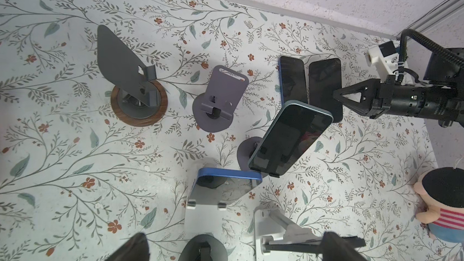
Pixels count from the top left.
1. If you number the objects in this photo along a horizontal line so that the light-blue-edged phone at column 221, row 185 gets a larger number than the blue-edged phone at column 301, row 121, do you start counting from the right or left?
right
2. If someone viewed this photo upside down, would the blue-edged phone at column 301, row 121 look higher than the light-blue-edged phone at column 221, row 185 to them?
no
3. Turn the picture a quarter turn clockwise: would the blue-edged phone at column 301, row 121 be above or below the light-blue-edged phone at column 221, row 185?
below
